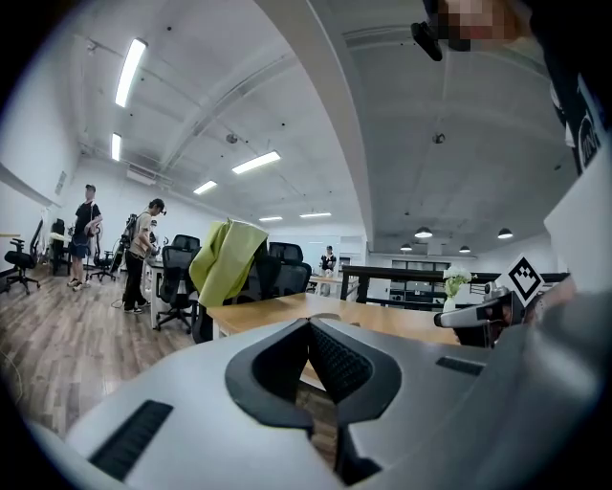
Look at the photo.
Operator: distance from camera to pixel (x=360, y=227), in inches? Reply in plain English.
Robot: 226.5 in from the camera.
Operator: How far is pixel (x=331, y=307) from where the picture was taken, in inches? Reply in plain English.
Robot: Depth: 31.3 in.
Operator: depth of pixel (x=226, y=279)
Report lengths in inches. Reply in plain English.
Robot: It's roughly 24.5 in from the lens.
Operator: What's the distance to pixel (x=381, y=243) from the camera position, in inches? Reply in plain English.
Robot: The camera is 229.8 in from pixel (x=381, y=243).
